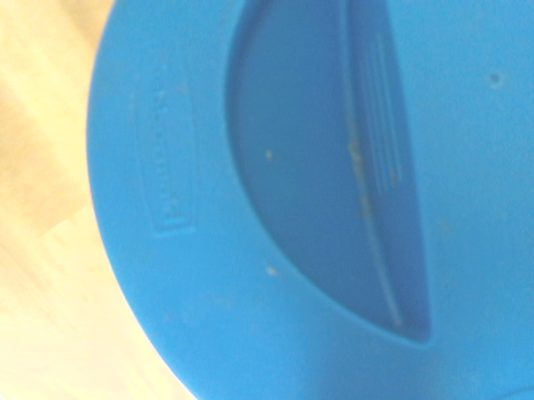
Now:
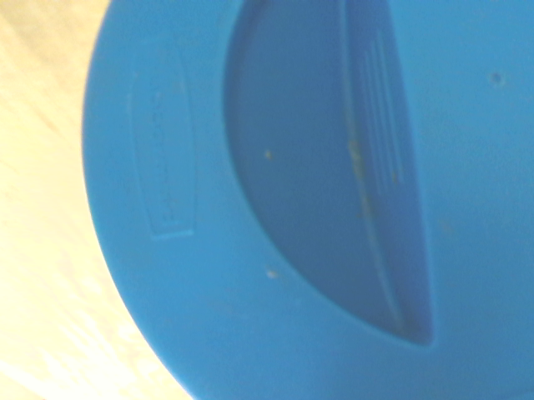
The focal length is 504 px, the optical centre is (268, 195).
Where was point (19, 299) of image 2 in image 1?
[102, 368]
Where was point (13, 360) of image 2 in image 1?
out of view
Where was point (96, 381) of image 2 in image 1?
out of view
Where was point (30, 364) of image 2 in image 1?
out of view
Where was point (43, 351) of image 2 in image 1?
out of view
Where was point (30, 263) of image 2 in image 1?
[117, 323]
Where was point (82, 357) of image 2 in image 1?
out of view
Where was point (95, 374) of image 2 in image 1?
out of view
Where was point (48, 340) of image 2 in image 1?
out of view
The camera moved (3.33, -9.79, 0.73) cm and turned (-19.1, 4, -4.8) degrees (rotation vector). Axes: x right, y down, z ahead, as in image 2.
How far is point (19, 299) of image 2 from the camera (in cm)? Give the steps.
Same point in image 1: (102, 368)
Lens distortion: small
Corrected for the turn = (102, 368) rotated by (19.1, -4, 4.8) degrees = (65, 181)
Shift in y = 181 - 299 = -118 px
Pixels from centre = 181 - 195 = -14 px
Depth = (focal length * move down - pixels from centre * move ahead) / shift = (504 * (-9.79) - (-14) * 0.73) / (-118) = (-4934.16 - (-10.22)) / (-118) = -4923.94 / (-118) = 41.7 cm
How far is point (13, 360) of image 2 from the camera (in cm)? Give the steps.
Same point in image 1: out of view, so can't triangulate
Depth ~ 45.6 cm
